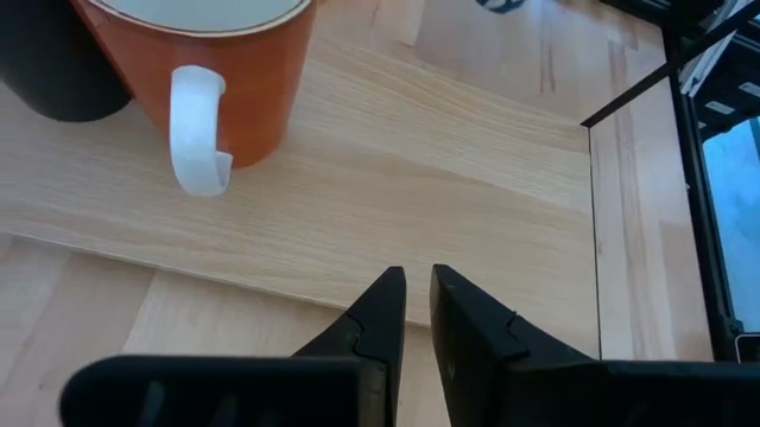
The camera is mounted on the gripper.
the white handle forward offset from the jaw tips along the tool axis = 3.9 centimetres
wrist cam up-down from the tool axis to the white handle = 3.8 centimetres up
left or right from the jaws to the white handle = left
